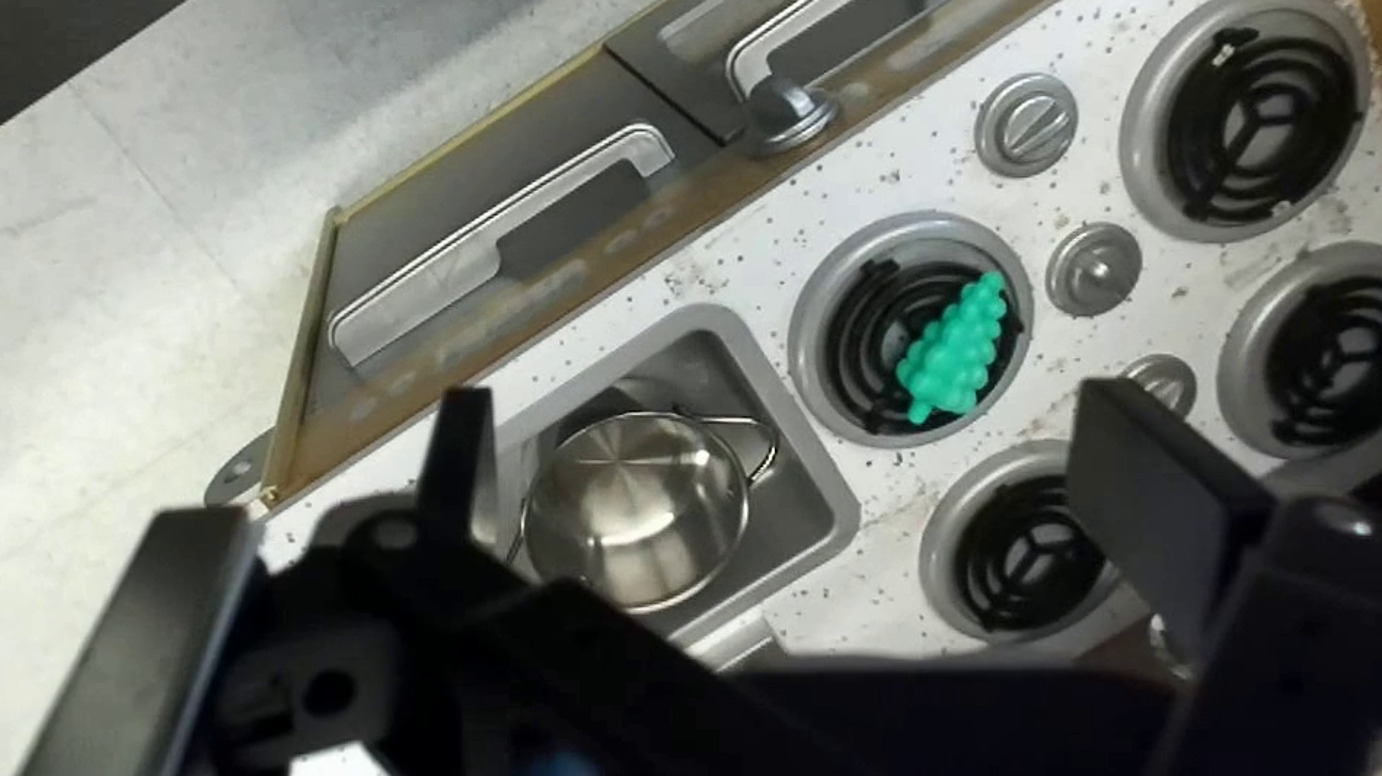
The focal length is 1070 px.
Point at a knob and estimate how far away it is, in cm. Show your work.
Location: (1027, 125)
Edge pixels: (1026, 73), (1026, 176)
Size in pixels = 176 - 73 = 103 px
Physical size ≈ 5.5 cm
Depth = focal length * physical size / size in pixels = 1070 * 5.5 / 103 = 57.1 cm
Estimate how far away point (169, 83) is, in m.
1.014
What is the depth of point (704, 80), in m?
0.705
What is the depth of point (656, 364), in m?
0.574
